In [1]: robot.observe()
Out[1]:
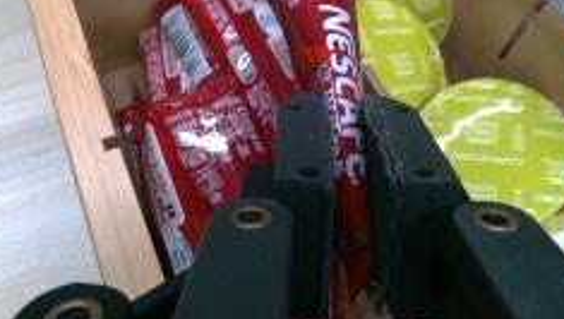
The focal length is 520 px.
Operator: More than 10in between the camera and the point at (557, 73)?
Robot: No
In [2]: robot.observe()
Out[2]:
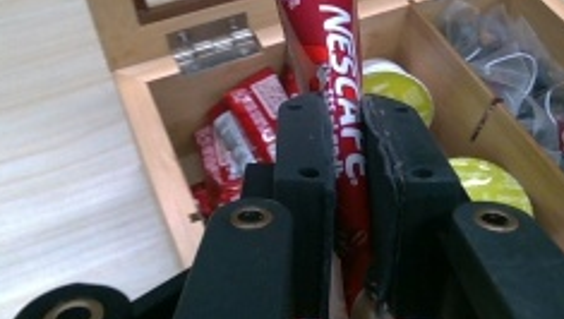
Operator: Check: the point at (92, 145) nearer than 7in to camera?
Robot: No
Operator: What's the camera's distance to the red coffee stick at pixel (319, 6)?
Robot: 4.2in
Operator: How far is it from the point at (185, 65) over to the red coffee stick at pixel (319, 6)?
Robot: 5.2in
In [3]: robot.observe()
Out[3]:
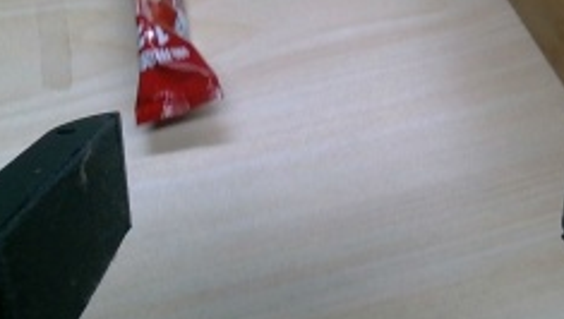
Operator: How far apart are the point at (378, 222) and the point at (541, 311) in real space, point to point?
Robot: 1.9in
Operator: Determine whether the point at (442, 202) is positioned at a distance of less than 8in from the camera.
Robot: Yes
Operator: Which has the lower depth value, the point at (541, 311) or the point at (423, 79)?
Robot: The point at (541, 311)
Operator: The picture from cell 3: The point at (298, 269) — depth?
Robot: 5.7in
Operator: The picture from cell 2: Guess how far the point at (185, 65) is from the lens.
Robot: 9.0in
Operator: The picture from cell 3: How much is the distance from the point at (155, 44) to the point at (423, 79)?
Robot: 3.5in
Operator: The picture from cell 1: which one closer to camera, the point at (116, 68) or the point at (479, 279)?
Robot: The point at (479, 279)
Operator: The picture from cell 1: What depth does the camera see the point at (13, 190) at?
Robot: 7.8in
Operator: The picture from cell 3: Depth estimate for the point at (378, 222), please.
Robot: 5.9in
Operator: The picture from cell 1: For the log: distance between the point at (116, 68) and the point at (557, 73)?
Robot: 6.3in
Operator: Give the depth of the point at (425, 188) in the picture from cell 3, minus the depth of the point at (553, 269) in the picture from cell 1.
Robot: 3.7in
